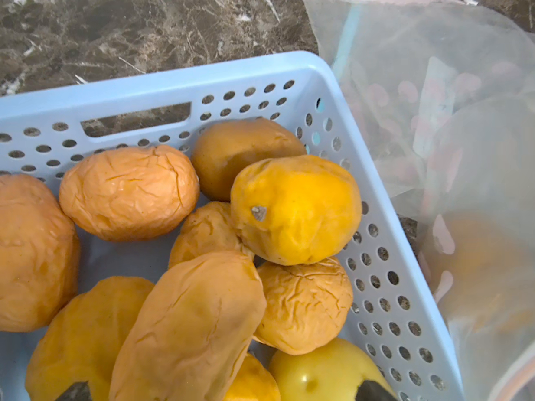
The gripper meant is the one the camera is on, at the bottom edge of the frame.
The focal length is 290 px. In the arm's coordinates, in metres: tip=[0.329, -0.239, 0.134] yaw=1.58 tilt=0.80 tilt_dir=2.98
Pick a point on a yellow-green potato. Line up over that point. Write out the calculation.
Yellow-green potato: at (318, 378)
Spot straight below the gripper: (214, 385)
Offset right in the picture ~ 0.072 m
Offset up in the picture ~ -0.005 m (measured parallel to the ground, though from here the point appears above the landing spot)
Picture right, in the arm's axes = (cos(yaw), sin(yaw)) = (cos(1.58), sin(1.58)) = (-0.009, 1.000)
Picture up, in the arm's axes = (-sin(yaw), cos(yaw)) = (-1.000, -0.009)
Move = offset right * picture right + offset up * picture up = 0.072 * (-0.009, 1.000) + (-0.005) * (-1.000, -0.009) = (0.004, 0.072) m
New position = tip + move = (0.329, -0.239) + (0.004, 0.072) = (0.333, -0.167) m
Distance to move = sqrt(0.004**2 + 0.072**2) = 0.072 m
Lined up already (within 0.02 m)? 0.072 >= 0.02, so no
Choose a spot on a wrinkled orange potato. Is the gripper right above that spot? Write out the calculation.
Wrinkled orange potato: at (21, 240)
Spot straight below the gripper: (214, 385)
Offset right in the picture ~ -0.101 m
Offset up in the picture ~ 0.064 m
Picture right, in the arm's axes = (cos(yaw), sin(yaw)) = (cos(1.58), sin(1.58)) = (-0.009, 1.000)
Picture up, in the arm's axes = (-sin(yaw), cos(yaw)) = (-1.000, -0.009)
Move = offset right * picture right + offset up * picture up = -0.101 * (-0.009, 1.000) + 0.064 * (-1.000, -0.009) = (-0.063, -0.102) m
New position = tip + move = (0.329, -0.239) + (-0.063, -0.102) = (0.266, -0.341) m
Distance to move = sqrt((-0.063)**2 + (-0.102)**2) = 0.120 m
Lined up (within 0.02 m)? 0.120 >= 0.02, so no
